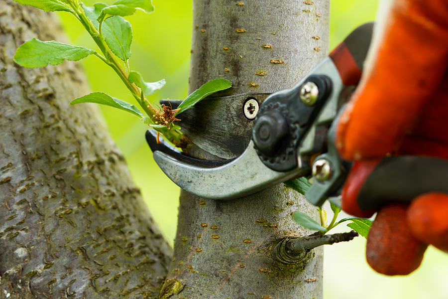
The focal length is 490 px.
Depth comparison between the glove finger at (393,242) and the green leaf at (48,53): which is farther?
The green leaf.

Estimate depth: the metal shear jaw at (249,161).
About 235 mm.

Of pixel (256,15) and pixel (8,73), which is a longer way from the camera?
Pixel (8,73).

Checking: how far is the thin twig from my camera right now?
About 236 mm.

I want to know how far the metal blade at (224,175) is from the camera.
About 244 mm.

Camera distance of pixel (280,116)?
About 219 mm.

Depth of pixel (86,238) from the viewer?
About 285 mm.

